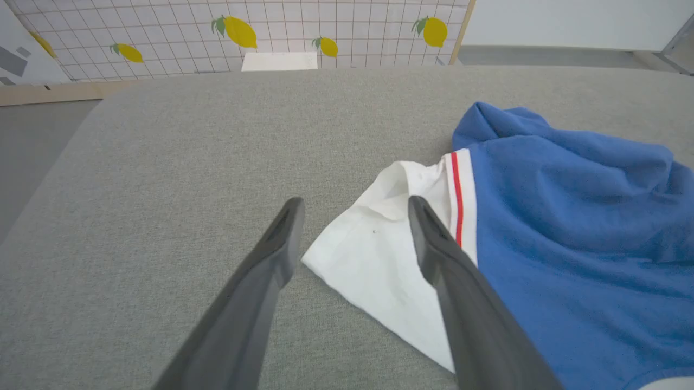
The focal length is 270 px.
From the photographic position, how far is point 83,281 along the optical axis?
0.19 meters

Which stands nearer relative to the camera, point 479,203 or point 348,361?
point 348,361

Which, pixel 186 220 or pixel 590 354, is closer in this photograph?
pixel 590 354

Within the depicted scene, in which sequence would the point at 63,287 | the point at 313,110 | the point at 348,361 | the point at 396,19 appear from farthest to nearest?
the point at 396,19 → the point at 313,110 → the point at 63,287 → the point at 348,361

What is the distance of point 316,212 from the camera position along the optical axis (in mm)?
223

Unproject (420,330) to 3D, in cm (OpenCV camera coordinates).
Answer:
(5.0, 9.6, 17.5)

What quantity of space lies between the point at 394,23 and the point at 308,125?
0.60 metres

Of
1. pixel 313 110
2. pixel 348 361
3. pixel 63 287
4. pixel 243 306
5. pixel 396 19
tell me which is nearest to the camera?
pixel 243 306

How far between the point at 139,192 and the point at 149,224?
0.135 ft

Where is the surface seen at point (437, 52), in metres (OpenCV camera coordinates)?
(0.277, -0.398, 0.795)

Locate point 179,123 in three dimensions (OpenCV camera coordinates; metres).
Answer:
(-0.183, -0.068, 0.293)

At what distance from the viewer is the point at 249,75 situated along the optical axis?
1.146ft

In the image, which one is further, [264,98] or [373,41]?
[373,41]

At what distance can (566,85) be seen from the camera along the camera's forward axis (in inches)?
14.29

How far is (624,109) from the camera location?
340mm

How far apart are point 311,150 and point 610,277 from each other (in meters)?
0.26

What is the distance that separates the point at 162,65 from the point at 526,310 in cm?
94.9

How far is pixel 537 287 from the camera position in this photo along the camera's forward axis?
0.626ft

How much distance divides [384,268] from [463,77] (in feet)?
0.97

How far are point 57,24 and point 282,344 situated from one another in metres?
0.95

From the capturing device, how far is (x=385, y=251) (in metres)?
0.20

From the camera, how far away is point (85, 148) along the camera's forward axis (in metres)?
0.28

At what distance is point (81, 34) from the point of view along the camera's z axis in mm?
642
